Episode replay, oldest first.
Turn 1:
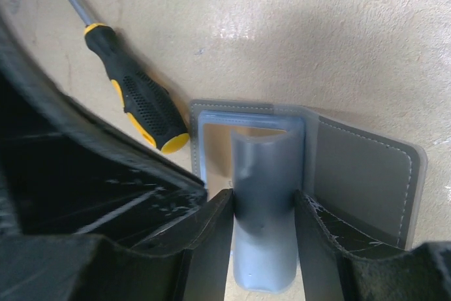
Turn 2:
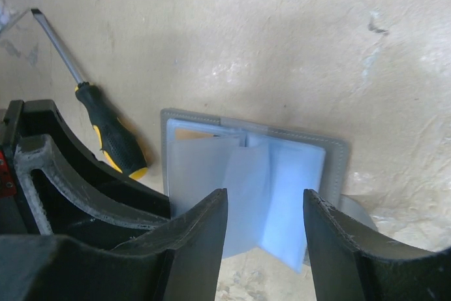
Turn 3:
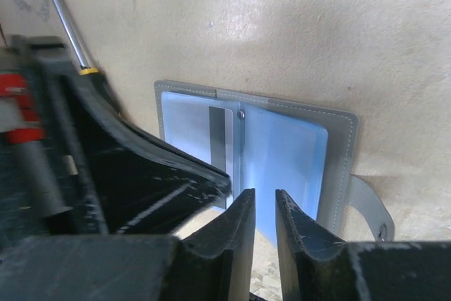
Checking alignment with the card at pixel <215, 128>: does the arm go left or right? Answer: Left.
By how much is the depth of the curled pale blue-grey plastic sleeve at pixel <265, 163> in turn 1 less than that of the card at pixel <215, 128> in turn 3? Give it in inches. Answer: 3 inches.
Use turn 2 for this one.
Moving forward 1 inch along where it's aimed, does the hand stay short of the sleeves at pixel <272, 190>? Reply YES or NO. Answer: YES.
